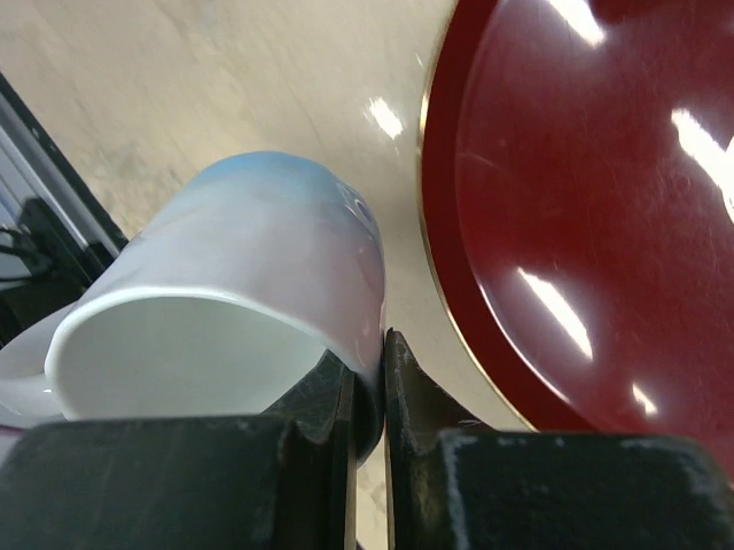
Q: whether pixel (86, 314) is farther from the viewer than pixel (532, 283)
Write 1 for yes and 0 for no.
A: 0
Q: whether pixel (348, 97) is farther from the viewer than pixel (374, 282)
Write 1 for yes and 0 for no.
A: 1
Q: whether pixel (344, 273) is farther from the viewer than pixel (563, 189)
Write 1 for yes and 0 for no.
A: 0
Q: please estimate depth for pixel (118, 339)
A: 127 mm
Q: dist pixel (532, 283) to pixel (348, 97)?
A: 134 mm
Q: Pixel (563, 189) to pixel (344, 273), how far?
A: 126 mm
